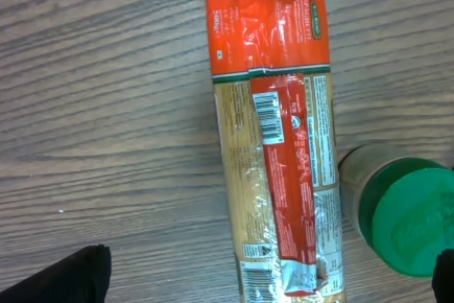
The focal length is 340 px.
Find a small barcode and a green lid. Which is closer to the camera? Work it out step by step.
Small barcode: at (266, 100), depth ≈ 21.3 cm
Green lid: at (428, 213), depth ≈ 18.8 cm
Comparison: 18.8 < 21.3
Answer: green lid
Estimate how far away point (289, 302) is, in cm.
24.0
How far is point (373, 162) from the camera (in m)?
0.22
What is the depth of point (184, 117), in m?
0.25
